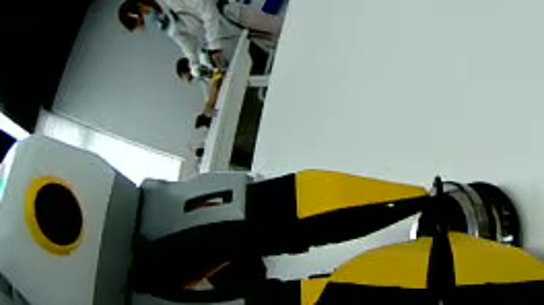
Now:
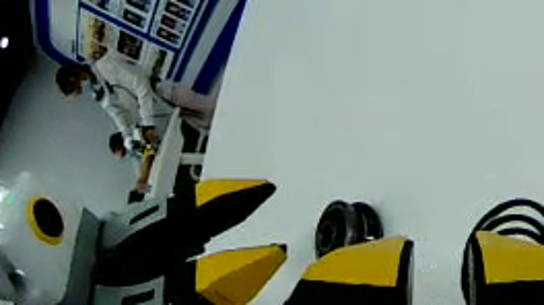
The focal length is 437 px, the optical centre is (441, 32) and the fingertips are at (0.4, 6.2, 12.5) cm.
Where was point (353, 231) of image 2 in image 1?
[479, 218]
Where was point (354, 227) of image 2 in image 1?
[480, 213]
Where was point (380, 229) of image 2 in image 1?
[514, 216]
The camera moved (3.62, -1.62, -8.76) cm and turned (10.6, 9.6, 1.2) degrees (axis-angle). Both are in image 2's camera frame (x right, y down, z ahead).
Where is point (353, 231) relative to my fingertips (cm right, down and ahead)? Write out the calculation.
In image 1: (479, 218)
Lens distortion: noticeable, but triangulation still works here
Without the rotation = (479, 218) rotated by (-10.6, -9.6, -1.2) degrees = (411, 323)
Shift in y = 323 - 231 = 92 px
Pixels from centre = 323 - 32 = 291 px
Depth = (focal length * move down - pixels from centre * move ahead) / shift = (437 * (-1.62) - 291 * (-8.76)) / 92 = (-707.94 - (-2549.16)) / 92 = 1841.22 / 92 = 20.0 cm
Right of the camera ≈ -4.4 cm
Down from the camera ≈ 10.0 cm
Offset = (right, down, depth) - fingertips = (-4.4, 10.0, 20.0) - (0.4, 6.2, 12.5) = (-4.8, 3.8, 7.5) cm
Between the fingers? no
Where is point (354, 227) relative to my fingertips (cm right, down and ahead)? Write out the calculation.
In image 1: (480, 213)
Lens distortion: noticeable, but triangulation still works here
Without the rotation = (480, 213) rotated by (-10.6, -9.6, -1.2) degrees = (412, 316)
Shift in y = 316 - 227 = 89 px
Pixels from centre = 316 - 32 = 284 px
Depth = (focal length * move down - pixels from centre * move ahead) / shift = (437 * (-1.62) - 284 * (-8.76)) / 89 = (-707.94 - (-2487.84)) / 89 = 1779.9 / 89 = 20.0 cm
Right of the camera ≈ -4.3 cm
Down from the camera ≈ 9.7 cm
Offset = (right, down, depth) - fingertips = (-4.3, 9.7, 20.0) - (0.4, 6.2, 12.5) = (-4.7, 3.5, 7.5) cm
Between the fingers? no
